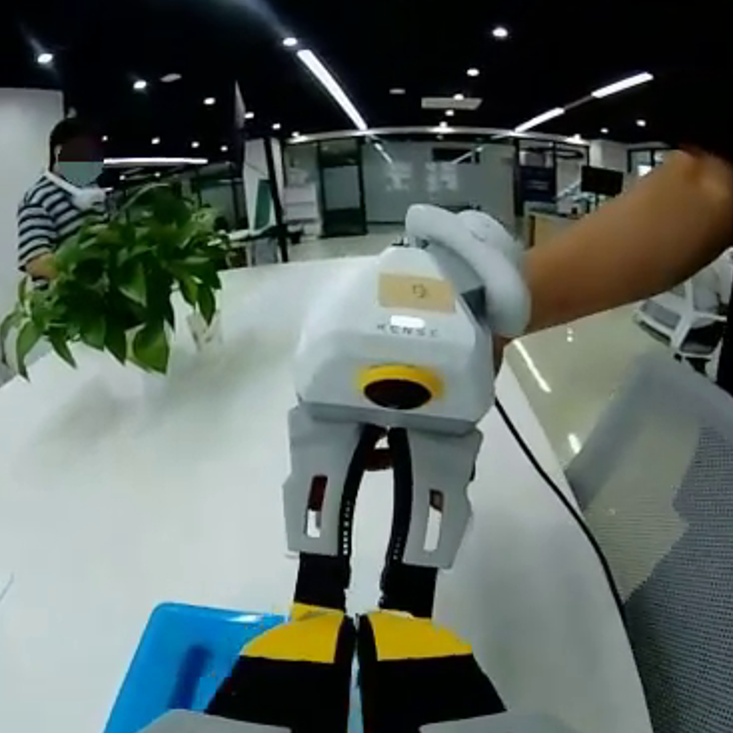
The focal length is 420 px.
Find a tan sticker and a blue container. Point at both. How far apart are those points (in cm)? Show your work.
Tan sticker: pixel (420, 292), depth ≈ 12.9 cm
Blue container: pixel (190, 646), depth ≈ 25.9 cm
Difference across the image ≈ 24.6 cm
Depth difference = 25.9 − 12.9 = 13.0 cm
Distance = √(difference across the image² + depth difference²) = √(24.6² + 13.0²) = 27.8 cm
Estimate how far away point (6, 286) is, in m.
1.983
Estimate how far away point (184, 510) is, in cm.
40.8
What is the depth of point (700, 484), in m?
0.275
